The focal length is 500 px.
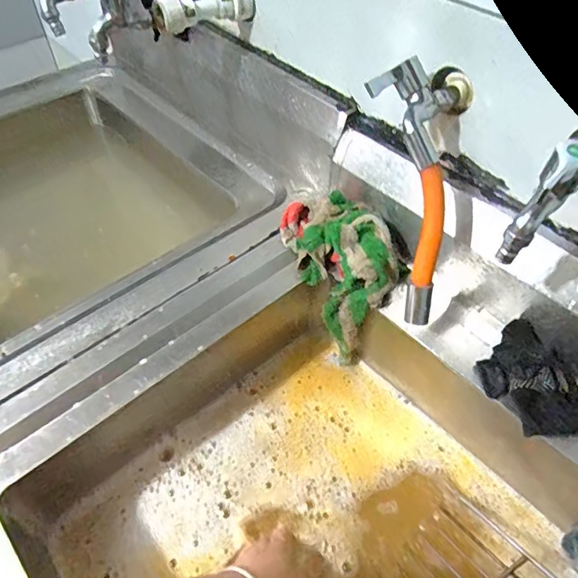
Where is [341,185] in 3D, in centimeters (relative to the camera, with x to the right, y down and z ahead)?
(6.8, -13.6, 64.6)

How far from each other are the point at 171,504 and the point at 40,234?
0.852 m

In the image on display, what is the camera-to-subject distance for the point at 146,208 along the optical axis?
1.302 metres

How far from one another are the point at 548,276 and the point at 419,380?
0.761ft

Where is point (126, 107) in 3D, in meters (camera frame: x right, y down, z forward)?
(-0.345, -0.385, 1.051)

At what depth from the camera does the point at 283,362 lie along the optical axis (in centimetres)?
66.8

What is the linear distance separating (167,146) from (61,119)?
23.4 centimetres

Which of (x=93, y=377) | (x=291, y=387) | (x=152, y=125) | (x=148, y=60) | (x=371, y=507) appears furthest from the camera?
(x=152, y=125)

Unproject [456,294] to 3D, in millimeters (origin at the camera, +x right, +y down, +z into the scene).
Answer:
(196, 7, 581)

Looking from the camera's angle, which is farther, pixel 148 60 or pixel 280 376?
pixel 148 60

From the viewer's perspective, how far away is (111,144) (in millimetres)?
1106

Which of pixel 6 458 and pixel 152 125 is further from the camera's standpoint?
pixel 152 125

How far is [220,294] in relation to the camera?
0.577 metres

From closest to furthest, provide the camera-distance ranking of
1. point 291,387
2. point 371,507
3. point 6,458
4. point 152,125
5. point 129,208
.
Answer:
point 6,458 < point 371,507 < point 291,387 < point 152,125 < point 129,208

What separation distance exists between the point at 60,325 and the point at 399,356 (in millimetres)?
419

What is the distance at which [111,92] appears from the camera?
1002 millimetres

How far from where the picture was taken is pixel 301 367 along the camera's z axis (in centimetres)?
66.5

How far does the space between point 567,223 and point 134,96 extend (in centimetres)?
89.0

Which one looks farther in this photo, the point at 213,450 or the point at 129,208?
the point at 129,208

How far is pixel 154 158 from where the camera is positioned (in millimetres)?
1175

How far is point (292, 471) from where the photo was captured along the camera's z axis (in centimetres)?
57.3

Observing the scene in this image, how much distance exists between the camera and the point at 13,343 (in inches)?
20.93

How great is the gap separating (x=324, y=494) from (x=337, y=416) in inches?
3.80
